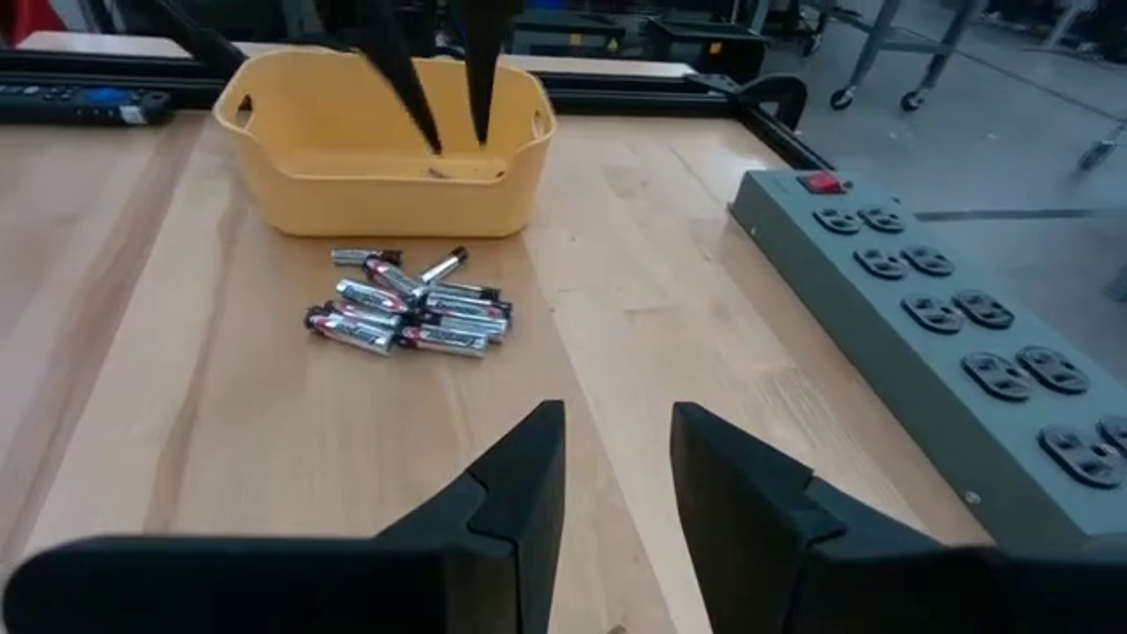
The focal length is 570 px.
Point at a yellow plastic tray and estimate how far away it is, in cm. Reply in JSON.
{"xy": [330, 117], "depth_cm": 43.7}
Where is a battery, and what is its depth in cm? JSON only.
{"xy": [342, 328], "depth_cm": 30.7}
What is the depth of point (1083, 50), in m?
4.987
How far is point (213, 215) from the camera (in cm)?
38.0
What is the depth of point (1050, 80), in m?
4.364
